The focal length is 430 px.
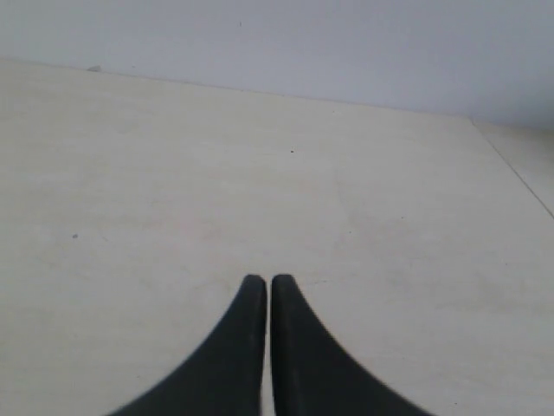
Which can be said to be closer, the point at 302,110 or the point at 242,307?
the point at 242,307

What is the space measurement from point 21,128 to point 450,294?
0.489 metres

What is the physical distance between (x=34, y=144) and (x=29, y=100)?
0.116 m

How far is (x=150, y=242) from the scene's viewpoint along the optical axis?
37.4cm

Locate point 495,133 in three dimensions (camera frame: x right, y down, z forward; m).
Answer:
(0.354, -0.092, 0.693)

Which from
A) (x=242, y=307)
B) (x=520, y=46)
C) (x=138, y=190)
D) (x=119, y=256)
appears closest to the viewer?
(x=242, y=307)

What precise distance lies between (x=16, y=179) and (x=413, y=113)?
575mm

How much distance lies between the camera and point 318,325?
8.9cm

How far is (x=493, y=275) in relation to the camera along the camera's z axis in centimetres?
40.7

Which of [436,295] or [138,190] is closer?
[436,295]

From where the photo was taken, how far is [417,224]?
45.5cm

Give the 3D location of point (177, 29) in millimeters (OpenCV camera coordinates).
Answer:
(-140, -230, 611)

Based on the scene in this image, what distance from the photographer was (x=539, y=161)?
24.87 inches

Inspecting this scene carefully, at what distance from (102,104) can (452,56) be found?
51.0 centimetres

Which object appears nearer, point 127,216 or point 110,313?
point 110,313

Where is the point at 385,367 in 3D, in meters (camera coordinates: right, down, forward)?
(0.079, 0.127, 0.308)

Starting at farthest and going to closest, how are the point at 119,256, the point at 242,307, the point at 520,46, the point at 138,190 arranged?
the point at 520,46 → the point at 138,190 → the point at 119,256 → the point at 242,307

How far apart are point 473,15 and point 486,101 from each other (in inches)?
6.25

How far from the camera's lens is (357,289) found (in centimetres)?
36.6

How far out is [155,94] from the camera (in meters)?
0.623

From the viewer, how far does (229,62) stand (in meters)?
0.647

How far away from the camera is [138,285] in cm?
33.5

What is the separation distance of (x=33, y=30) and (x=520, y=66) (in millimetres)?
723
